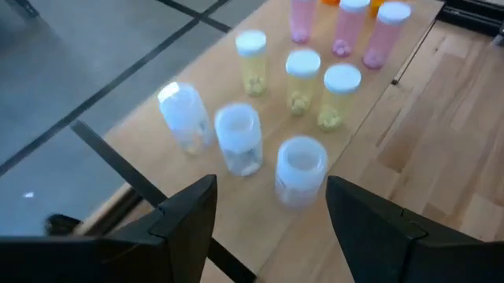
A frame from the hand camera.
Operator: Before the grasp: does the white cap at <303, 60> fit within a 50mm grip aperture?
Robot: Yes.
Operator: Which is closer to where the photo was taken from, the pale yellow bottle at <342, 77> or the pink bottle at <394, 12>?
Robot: The pale yellow bottle.
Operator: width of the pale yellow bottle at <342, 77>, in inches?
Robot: About 1.0in.
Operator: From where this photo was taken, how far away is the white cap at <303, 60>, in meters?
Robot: About 0.206m.
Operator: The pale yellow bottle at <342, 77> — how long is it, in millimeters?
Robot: About 63mm.
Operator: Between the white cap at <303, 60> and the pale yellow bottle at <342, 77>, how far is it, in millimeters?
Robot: About 34mm.
